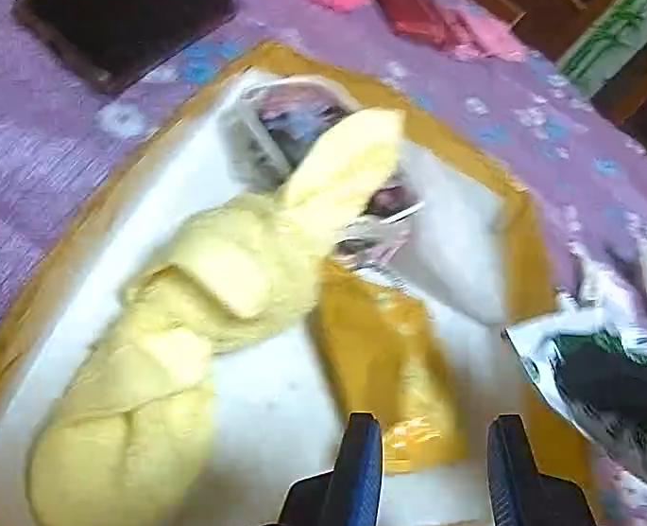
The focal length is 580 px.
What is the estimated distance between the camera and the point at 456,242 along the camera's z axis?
27.3cm

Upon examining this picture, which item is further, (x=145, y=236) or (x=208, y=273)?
(x=145, y=236)

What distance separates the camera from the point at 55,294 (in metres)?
0.161

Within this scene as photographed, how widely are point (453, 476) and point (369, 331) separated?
69 mm

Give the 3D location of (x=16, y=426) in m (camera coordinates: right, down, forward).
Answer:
(-0.089, 0.044, 0.144)

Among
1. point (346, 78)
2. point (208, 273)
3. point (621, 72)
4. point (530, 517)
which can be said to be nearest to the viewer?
point (530, 517)

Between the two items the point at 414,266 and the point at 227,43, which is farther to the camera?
the point at 227,43

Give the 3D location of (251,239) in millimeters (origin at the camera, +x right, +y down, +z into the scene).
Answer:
(-22, -7, 177)

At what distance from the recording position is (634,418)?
15.4 centimetres

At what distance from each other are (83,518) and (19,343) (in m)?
0.049

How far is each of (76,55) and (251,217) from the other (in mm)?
139

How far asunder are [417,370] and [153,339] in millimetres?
89

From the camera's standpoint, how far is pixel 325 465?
192 millimetres

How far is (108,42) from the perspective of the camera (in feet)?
0.855

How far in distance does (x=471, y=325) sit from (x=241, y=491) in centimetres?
15.7

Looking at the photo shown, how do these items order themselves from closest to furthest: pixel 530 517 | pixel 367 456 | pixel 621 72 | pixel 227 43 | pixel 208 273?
pixel 530 517 → pixel 367 456 → pixel 208 273 → pixel 227 43 → pixel 621 72

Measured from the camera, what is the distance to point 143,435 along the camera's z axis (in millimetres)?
153

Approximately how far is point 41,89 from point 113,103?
1.46 inches

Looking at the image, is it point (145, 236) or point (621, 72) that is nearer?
point (145, 236)

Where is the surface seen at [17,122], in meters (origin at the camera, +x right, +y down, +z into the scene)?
(-0.129, -0.057, 0.212)

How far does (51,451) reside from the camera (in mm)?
138

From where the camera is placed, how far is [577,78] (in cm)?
142.9

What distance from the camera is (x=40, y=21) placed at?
0.238 metres
